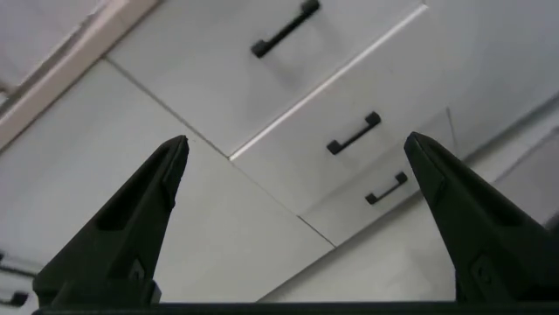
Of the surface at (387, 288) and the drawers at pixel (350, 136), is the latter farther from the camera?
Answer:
no
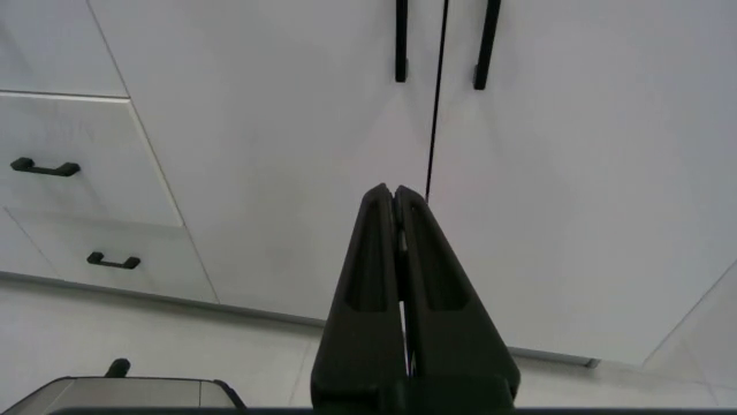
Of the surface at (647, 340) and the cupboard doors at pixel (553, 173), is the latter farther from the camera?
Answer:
no
